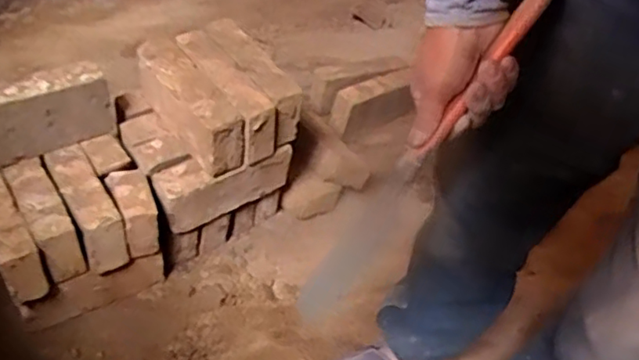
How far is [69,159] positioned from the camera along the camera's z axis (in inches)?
39.43

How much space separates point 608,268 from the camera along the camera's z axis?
22.68 inches

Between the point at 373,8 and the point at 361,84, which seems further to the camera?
the point at 373,8

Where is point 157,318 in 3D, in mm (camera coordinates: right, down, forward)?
(-292, 249, 1050)

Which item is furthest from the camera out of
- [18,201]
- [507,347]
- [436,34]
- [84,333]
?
[507,347]

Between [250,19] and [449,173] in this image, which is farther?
[250,19]

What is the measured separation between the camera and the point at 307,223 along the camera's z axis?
1259 millimetres

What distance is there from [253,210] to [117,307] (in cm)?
32.1

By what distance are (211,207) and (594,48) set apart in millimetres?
676

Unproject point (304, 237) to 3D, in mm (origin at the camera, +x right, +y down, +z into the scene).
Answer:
(-33, 121, 1243)

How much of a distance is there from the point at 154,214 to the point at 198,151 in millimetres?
132

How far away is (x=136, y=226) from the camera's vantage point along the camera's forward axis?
94.4 cm

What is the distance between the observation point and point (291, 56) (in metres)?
1.874

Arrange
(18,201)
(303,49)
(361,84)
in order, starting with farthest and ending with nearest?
(303,49)
(361,84)
(18,201)

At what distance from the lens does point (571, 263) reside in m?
1.294

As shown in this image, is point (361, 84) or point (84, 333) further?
point (361, 84)

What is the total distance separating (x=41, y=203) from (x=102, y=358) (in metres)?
0.278

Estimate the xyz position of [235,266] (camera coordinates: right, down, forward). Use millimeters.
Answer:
(-163, 167, 1137)

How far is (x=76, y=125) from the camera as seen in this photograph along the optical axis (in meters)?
1.012

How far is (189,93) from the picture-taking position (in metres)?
0.972

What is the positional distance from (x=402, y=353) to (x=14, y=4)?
150.1 centimetres

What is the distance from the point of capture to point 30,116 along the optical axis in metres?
0.952

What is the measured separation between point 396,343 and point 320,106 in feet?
2.297
